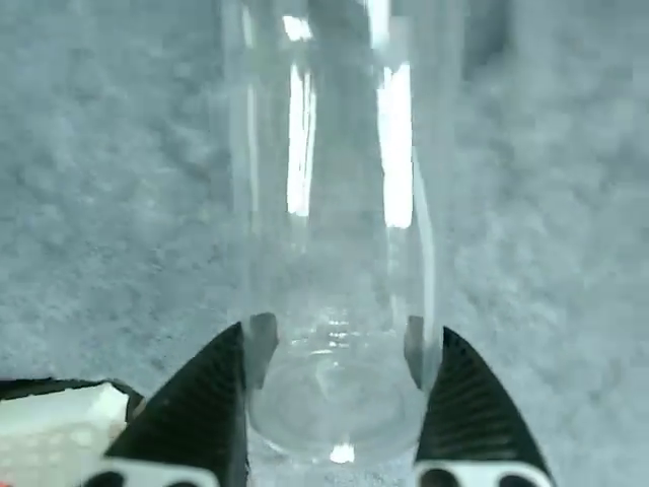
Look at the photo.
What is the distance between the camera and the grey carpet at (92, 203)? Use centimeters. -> About 14.0 centimeters.
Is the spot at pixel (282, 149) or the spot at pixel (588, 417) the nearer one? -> The spot at pixel (282, 149).
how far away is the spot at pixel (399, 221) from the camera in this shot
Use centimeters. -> About 13.3 centimeters.
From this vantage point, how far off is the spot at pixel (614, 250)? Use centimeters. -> About 13.9 centimeters.
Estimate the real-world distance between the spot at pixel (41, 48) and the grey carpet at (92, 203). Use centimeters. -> About 4.4 centimeters.
